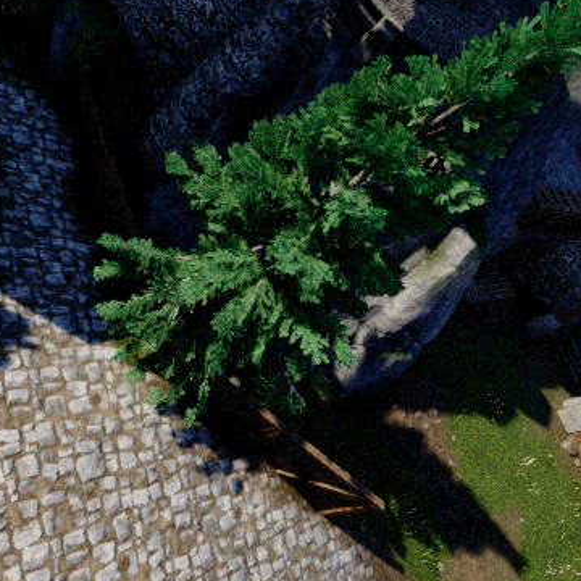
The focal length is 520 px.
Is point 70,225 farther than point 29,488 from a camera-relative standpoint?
Yes

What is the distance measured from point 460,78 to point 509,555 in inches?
699

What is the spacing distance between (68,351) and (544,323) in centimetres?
2253

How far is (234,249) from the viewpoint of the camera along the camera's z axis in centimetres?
1000

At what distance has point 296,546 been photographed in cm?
1271

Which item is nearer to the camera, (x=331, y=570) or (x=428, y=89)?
(x=428, y=89)

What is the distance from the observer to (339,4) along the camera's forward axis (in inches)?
459

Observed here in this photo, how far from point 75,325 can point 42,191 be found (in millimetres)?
3897

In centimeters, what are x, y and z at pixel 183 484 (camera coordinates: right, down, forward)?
(-217, 373, 1096)

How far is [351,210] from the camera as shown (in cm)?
739

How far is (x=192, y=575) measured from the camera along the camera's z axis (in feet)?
34.1

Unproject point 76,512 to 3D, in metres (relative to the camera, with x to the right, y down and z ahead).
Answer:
(-3.59, 3.59, 9.19)

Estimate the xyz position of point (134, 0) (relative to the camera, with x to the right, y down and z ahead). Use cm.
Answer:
(-479, -891, 1445)

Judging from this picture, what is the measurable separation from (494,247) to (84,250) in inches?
677

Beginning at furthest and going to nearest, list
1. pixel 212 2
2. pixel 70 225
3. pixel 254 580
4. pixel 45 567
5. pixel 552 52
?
1. pixel 212 2
2. pixel 70 225
3. pixel 254 580
4. pixel 45 567
5. pixel 552 52

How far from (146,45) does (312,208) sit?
9928 mm

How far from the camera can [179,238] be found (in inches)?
585

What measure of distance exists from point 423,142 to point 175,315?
5.05 m

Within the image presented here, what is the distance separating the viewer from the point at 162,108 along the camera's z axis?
14.7m

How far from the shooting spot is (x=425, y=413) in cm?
1930

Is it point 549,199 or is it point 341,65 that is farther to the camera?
point 549,199

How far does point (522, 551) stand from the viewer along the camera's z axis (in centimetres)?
1979

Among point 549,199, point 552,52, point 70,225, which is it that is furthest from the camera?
point 549,199
